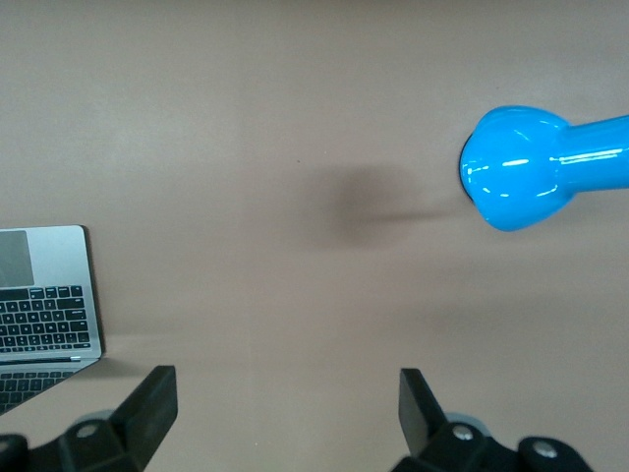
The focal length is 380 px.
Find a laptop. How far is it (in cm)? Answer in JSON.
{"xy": [51, 339], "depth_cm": 58.6}
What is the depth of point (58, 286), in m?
0.574
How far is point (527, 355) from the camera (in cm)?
61.5
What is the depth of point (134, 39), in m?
0.533
